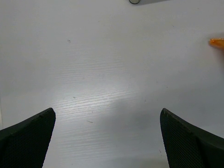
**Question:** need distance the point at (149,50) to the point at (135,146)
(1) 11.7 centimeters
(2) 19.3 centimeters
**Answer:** 2

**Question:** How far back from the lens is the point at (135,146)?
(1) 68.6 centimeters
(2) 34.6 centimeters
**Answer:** 2

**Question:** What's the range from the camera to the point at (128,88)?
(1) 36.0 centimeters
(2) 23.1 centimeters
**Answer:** 1

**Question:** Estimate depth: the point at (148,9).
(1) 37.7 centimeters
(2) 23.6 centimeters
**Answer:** 1

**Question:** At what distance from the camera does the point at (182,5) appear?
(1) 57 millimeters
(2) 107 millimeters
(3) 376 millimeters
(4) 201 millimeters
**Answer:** 3

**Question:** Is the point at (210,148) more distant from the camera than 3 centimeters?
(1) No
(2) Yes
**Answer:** 2

